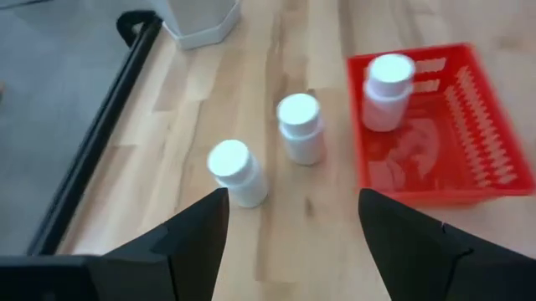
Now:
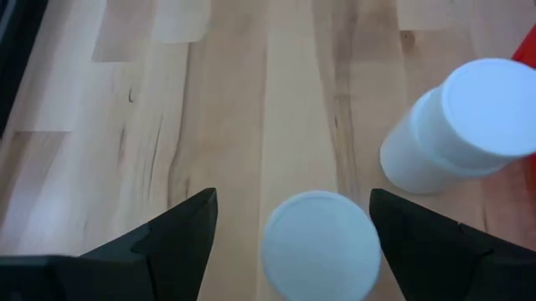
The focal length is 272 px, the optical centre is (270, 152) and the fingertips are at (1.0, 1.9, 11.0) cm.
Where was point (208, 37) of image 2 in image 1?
[211, 97]
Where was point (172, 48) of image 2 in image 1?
[192, 103]
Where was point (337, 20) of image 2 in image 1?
[277, 84]
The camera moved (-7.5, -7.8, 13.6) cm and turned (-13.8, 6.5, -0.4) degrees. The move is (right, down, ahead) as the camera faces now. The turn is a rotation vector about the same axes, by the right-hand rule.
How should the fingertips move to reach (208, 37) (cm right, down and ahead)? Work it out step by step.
Same point in image 1: (211, 97)
Lens distortion: small
With the camera's turn undone = (211, 97) rotated by (13.8, -6.5, 0.4) degrees = (172, 20)
Parallax in x = 172 − 208 = -36 px
Pixels from centre = 172 − 270 = -98 px
Depth = (focal length × move right − pixels from centre × move ahead) ÷ parallax = (272 × (-7.5) − (-98) × 13.6) ÷ (-36) = (-2040 − (-1332.8)) ÷ (-36) = -707.2 ÷ (-36) = 19.6 cm
Right of the camera ≈ -4.6 cm
Down from the camera ≈ -8.5 cm
From the fingertips = (right, down, depth) − fingertips = (-4.6, -8.5, 19.6) − (1.0, 1.9, 11.0) = (-5.6, -10.4, 8.6) cm
If I closed now, would that point be between the fingertips? no
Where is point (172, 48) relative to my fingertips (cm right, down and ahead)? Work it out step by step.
Same point in image 1: (192, 103)
Lens distortion: small
With the camera's turn undone = (192, 103) rotated by (13.8, -6.5, 0.4) degrees = (150, 26)
Parallax in x = 150 − 172 = -22 px
Pixels from centre = 150 − 270 = -120 px
Depth = (focal length × move right − pixels from centre × move ahead) ÷ parallax = (272 × (-7.5) − (-120) × 13.6) ÷ (-22) = (-2040 − (-1632)) ÷ (-22) = -408 ÷ (-22) = 18.5 cm
Right of the camera = (x − centre x) × depth ÷ focal length = (172 − 270) × 18.5 ÷ 272 = -6.7 cm
Down from the camera = (y − centre y) × depth ÷ focal length = (48 − 152) × 18.5 ÷ 272 = -7.1 cm
From the fingertips = (right, down, depth) − fingertips = (-6.7, -7.1, 18.5) − (1.0, 1.9, 11.0) = (-7.7, -9.0, 7.5) cm
If I closed now, would that point be between the fingertips? no
